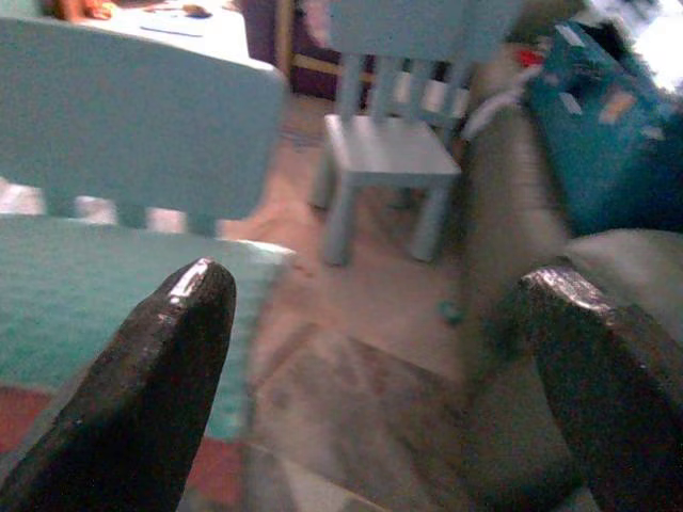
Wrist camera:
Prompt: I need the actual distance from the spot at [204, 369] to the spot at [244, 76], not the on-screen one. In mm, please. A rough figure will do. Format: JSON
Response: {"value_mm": 448}

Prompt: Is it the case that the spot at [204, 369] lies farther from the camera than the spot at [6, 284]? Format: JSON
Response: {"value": false}

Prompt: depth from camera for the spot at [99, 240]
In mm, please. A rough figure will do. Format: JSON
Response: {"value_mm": 488}

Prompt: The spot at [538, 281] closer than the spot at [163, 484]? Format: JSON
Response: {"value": false}

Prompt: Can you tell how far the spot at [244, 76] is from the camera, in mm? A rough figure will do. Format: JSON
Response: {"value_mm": 468}

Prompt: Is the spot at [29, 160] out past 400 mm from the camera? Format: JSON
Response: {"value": true}

